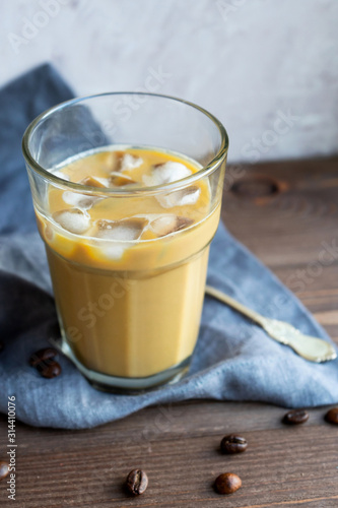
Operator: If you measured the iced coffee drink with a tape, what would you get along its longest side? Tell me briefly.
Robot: The estimated length of the iced coffee drink is 0.100m.
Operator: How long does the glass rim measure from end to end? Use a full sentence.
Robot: Based on the photo, the length of the glass rim is estimated at 0.079m.
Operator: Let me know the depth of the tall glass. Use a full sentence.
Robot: The z-distance from the camera to the tall glass is 0.365m.
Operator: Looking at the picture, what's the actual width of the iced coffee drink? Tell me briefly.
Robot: The breadth of the iced coffee drink is about 0.066m.
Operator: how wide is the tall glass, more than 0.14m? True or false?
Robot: False.
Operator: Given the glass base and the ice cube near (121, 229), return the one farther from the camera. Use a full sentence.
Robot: Of the glass base and the ice cube near (121, 229), the more distant from the viewpoint is the glass base.
